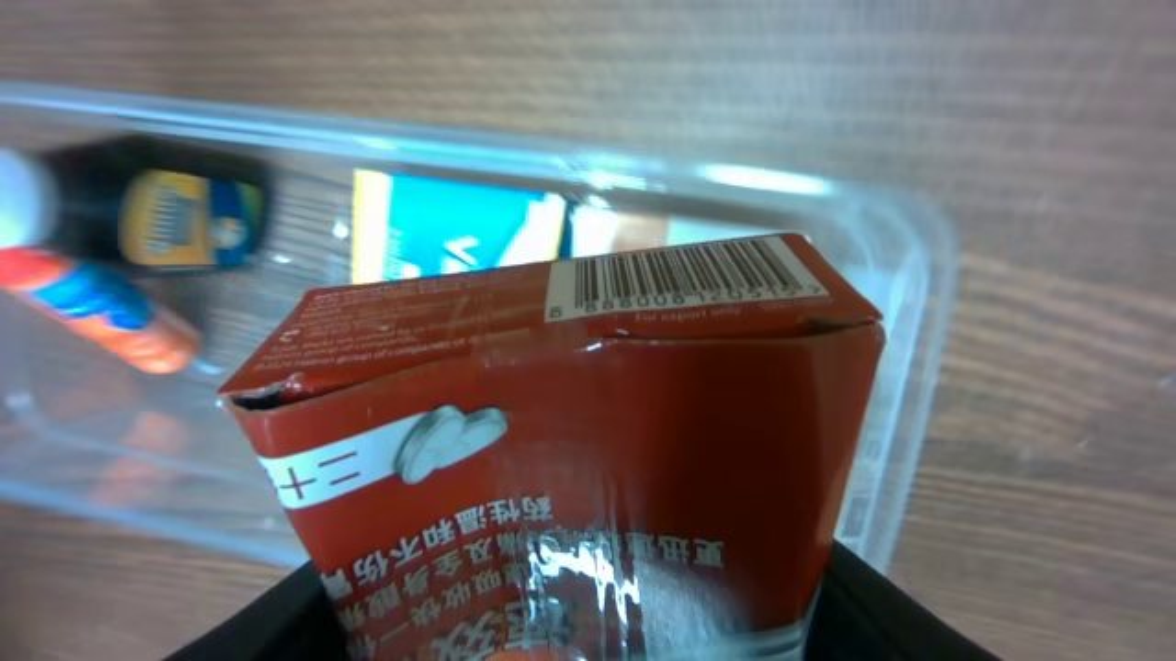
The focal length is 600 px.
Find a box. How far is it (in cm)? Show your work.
Position in the image: (554, 434)
Edges: (262, 466), (855, 442)
Span in pixels = sqrt((855 - 262)^2 + (466 - 442)^2) = 593 px
Real span ≈ 6.3 cm
Depth = focal length * real span / span in pixels = 600 * 6.3 / 593 = 6.4 cm
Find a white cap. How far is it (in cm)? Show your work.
Position in the image: (33, 202)
Edges: (28, 156), (28, 245)
Span in pixels = 245 - 156 = 89 px
Real span ≈ 2.8 cm
Depth = focal length * real span / span in pixels = 600 * 2.8 / 89 = 18.9 cm
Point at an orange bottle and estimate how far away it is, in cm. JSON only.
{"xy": [79, 292], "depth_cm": 22.4}
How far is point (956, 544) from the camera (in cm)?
24.4
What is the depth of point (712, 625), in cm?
7.4
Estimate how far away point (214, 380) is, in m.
0.294
